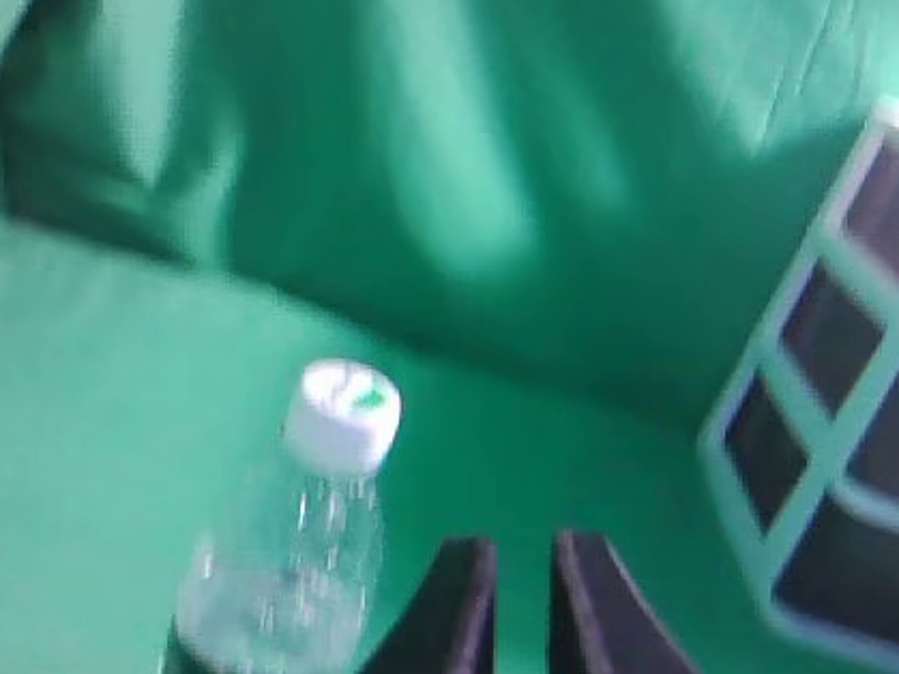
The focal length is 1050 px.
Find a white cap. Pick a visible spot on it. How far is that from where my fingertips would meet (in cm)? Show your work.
Where the fingertips would meet: at (530, 616), depth ≈ 12.0 cm
White cap: at (346, 406), depth ≈ 30.7 cm
Forward = object depth − fingertip depth = 30.7 − 12.0 = 18.7 cm
Right of the fingertips ≈ -5.0 cm
Down from the fingertips ≈ -1.2 cm
Distance = √(forward² + right² + down²) = √(18.7² + (-5.0)² + (-1.2)²) = 19.4 cm
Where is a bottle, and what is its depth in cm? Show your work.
Position in the image: (275, 597)
Opposite edges: (187, 577), (358, 639)
Apparent span = √((358 − 187)² + (639 − 577)²) = 182 px
Physical span ≈ 5.9 cm
Distance = focal length × physical span ÷ apparent span = 1050 × 5.9 ÷ 182 = 34.0 cm
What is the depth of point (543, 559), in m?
0.61
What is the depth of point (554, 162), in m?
0.74
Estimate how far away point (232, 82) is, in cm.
69.5
